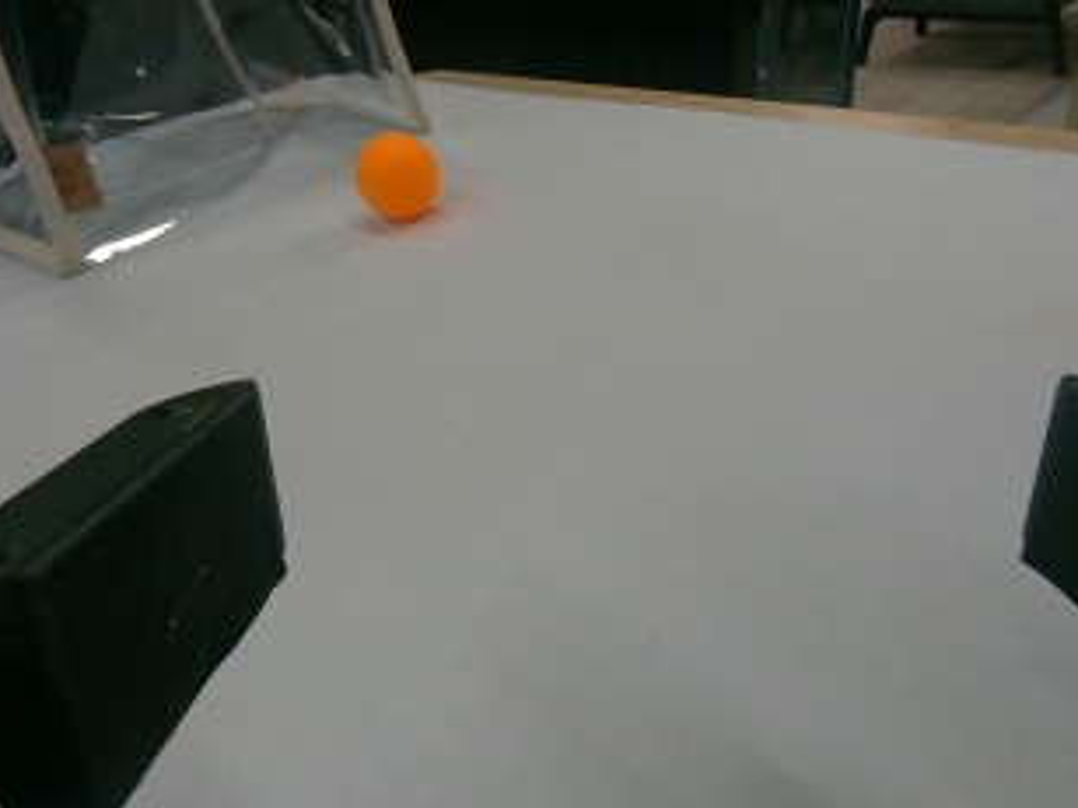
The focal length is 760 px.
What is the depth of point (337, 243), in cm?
36.8
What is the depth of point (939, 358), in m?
0.237
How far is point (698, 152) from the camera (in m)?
0.419
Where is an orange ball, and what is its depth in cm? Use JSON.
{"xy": [393, 173], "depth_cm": 35.8}
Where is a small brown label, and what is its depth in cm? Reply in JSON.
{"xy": [71, 166], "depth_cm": 35.8}
